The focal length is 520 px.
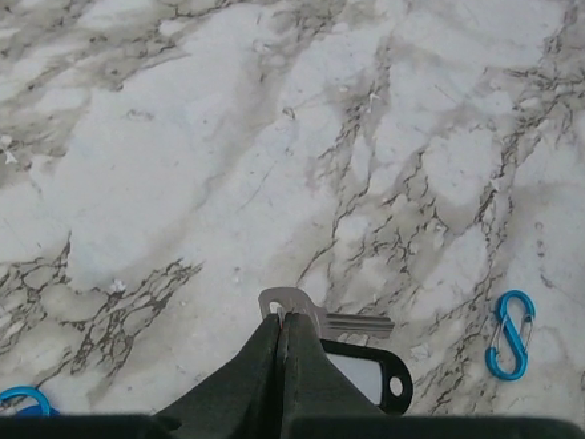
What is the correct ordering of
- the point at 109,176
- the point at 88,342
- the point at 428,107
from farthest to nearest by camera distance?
the point at 428,107
the point at 109,176
the point at 88,342

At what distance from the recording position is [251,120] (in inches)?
11.15

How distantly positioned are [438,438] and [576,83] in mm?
419

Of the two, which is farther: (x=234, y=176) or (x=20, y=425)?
(x=234, y=176)

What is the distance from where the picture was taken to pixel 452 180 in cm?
30.8

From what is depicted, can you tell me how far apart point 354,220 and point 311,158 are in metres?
0.040

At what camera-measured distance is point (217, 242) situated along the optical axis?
248 mm

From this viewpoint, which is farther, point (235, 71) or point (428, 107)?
point (428, 107)

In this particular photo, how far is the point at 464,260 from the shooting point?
0.940 ft

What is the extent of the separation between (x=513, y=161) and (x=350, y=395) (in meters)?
0.285

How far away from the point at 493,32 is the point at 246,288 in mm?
268

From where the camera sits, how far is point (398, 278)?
26.9 cm

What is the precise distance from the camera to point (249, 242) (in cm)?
25.3

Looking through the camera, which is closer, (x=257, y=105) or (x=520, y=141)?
(x=257, y=105)

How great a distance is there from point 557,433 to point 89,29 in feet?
0.968

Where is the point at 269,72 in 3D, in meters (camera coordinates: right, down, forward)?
(-0.013, -0.082, 0.300)

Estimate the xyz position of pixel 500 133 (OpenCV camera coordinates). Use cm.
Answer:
(13.4, -5.5, 33.6)

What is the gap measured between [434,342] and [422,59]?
0.185 m

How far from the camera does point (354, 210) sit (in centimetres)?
27.8

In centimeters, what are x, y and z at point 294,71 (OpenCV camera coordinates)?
(0.1, -8.4, 30.6)

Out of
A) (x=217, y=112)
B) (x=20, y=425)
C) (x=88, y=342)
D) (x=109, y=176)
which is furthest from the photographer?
(x=217, y=112)

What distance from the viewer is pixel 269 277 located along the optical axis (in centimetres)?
24.9

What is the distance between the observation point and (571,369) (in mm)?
278
